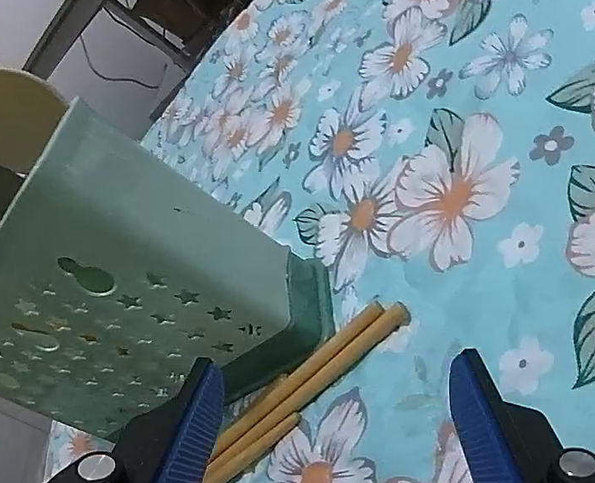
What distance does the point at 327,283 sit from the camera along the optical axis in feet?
0.811

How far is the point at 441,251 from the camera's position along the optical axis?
20.0 cm

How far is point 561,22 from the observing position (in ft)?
0.662

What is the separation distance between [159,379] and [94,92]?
199.8 centimetres

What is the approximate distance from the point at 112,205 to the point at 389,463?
0.133 meters

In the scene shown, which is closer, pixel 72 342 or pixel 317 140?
pixel 72 342

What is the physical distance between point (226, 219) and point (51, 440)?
32.7cm

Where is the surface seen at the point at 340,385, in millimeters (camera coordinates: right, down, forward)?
(17, 58, 204)

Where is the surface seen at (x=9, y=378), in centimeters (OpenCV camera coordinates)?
(-16.1, 7.5, 24.8)

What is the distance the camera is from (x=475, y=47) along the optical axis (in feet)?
0.788

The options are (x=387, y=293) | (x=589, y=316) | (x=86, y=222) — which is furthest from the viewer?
(x=387, y=293)

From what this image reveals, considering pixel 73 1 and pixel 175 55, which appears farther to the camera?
pixel 175 55

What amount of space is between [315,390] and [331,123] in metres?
0.168

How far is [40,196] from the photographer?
0.527ft

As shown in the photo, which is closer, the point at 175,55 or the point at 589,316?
the point at 589,316

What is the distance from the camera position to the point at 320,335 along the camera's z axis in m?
0.228

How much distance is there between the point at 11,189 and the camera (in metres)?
0.202

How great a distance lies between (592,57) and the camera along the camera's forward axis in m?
0.180

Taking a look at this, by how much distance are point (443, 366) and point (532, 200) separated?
0.069 m

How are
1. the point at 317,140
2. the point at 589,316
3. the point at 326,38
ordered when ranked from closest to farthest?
the point at 589,316, the point at 317,140, the point at 326,38

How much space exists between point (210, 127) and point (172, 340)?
303 millimetres

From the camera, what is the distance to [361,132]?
282 mm

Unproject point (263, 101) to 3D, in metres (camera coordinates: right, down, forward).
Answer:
(-0.028, -0.115, 0.413)
